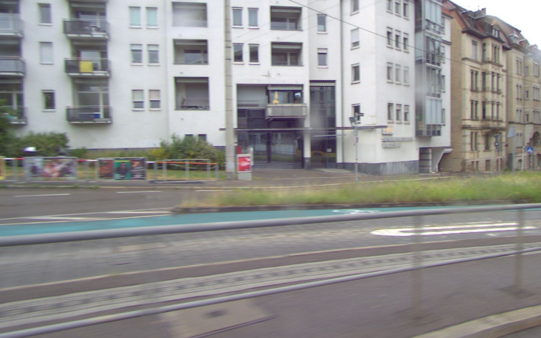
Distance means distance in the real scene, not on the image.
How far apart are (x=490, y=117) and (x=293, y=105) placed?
27072 mm

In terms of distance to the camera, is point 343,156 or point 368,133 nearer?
point 368,133

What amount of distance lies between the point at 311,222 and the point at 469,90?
130 feet

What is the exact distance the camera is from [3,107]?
21073mm

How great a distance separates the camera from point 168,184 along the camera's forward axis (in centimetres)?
1561

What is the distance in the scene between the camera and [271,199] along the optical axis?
10.1 m

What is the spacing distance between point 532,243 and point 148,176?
53.3 ft

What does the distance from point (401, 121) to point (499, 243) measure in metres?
27.5

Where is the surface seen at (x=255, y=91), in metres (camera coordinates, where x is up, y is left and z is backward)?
(6.17, 1.23, -30.46)

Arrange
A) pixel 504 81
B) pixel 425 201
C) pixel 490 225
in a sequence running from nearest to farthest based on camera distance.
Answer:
pixel 490 225 → pixel 425 201 → pixel 504 81

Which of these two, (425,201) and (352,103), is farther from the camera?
(352,103)

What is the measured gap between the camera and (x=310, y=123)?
103 feet

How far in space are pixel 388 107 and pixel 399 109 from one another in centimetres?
124

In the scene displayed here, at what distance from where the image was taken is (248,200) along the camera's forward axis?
387 inches

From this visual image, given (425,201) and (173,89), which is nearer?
(425,201)

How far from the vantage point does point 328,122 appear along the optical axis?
31.4 metres

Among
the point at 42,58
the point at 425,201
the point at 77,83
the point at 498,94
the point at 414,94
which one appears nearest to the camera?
the point at 425,201

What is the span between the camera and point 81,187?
578 inches

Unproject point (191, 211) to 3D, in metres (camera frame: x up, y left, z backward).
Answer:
(-0.99, 1.92, -9.11)

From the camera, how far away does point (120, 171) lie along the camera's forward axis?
15.2 m

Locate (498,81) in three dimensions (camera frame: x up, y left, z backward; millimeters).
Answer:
(10152, -27543, -43069)

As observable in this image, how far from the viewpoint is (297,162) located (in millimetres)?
37948

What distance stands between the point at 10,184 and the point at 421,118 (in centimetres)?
2948
